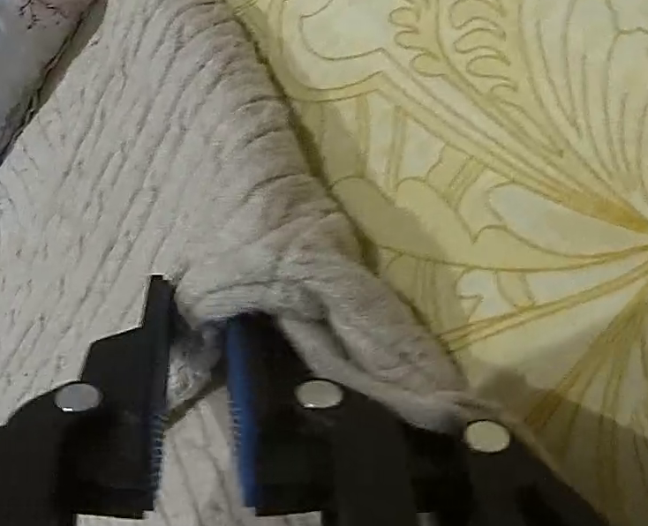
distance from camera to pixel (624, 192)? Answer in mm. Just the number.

84

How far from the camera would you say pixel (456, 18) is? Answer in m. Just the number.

0.11

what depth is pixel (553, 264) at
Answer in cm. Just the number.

9

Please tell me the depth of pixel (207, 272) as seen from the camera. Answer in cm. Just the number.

11

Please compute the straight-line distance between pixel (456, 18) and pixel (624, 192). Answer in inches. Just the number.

2

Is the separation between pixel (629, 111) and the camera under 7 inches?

Yes.

